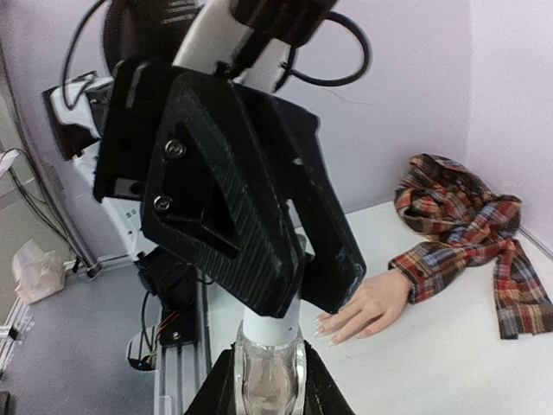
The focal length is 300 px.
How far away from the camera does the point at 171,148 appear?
99mm

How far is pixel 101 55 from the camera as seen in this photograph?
44.9 centimetres

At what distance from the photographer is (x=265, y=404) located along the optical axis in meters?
0.07

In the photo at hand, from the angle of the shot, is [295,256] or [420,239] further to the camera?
[420,239]

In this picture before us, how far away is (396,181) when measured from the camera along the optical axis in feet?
2.37

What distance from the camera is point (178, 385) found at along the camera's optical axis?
0.39 metres

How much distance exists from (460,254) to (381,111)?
0.35 metres

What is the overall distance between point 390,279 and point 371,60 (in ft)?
1.45

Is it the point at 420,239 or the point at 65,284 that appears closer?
the point at 420,239

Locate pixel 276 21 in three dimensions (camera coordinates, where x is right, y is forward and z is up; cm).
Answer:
(0.3, 10.6, 7.7)

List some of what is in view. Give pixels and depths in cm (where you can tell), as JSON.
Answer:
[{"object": "nails", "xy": [318, 332], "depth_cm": 44.5}, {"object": "small clear bottle", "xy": [269, 367]}]

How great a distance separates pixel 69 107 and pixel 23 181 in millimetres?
378

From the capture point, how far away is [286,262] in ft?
0.22

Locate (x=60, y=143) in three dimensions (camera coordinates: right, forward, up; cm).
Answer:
(-30.8, 35.8, 9.4)

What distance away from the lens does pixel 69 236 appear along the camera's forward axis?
0.60 metres

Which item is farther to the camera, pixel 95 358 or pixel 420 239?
pixel 420 239

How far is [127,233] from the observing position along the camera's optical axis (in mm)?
420

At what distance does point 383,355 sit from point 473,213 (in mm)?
366
